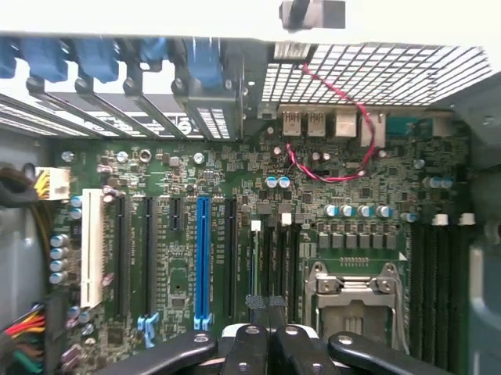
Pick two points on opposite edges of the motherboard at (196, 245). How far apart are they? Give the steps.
Actual span ≈ 27.8 cm
Endpoints: (52, 256), (412, 230)
Span in pixels = √((412 - 52)² + (256 - 230)²) = 361 px
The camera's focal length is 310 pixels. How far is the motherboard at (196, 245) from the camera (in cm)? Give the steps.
Distance = focal length · actual span / span in pixels = 310 · 27.8 / 361 = 23.9 cm
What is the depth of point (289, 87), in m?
0.175
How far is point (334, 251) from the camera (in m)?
0.242
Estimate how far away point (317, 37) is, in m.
0.090
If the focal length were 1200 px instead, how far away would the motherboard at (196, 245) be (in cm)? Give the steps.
Distance = focal length · actual span / span in pixels = 1200 · 27.8 / 361 = 92.4 cm
